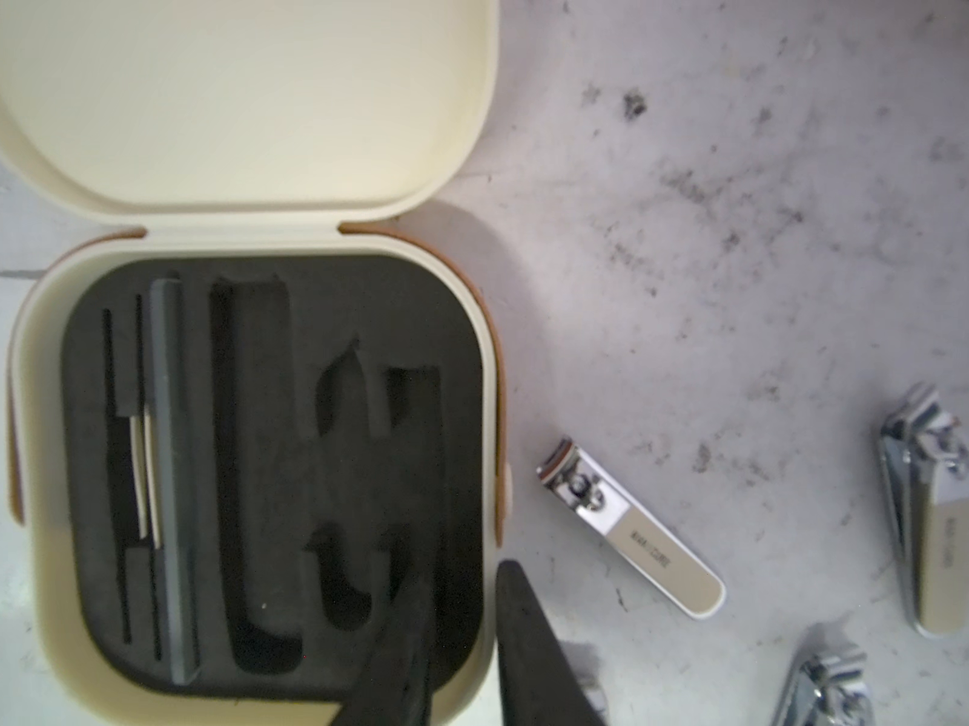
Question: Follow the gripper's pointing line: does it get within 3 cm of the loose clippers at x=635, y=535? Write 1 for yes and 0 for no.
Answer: 0

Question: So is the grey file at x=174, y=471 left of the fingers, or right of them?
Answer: left

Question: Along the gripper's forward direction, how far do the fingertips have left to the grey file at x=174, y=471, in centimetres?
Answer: ~0.9 cm

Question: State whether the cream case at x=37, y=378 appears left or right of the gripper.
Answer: left

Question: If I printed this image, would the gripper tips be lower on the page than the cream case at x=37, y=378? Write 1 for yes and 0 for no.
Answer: 1

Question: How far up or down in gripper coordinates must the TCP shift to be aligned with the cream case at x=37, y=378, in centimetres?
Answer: up by 4.4 cm

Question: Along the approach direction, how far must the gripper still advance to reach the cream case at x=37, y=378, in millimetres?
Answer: ~15 mm

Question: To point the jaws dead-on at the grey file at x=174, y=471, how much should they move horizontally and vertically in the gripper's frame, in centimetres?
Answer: left by 6.6 cm / up by 2.4 cm

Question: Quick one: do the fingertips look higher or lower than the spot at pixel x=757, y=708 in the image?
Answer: higher

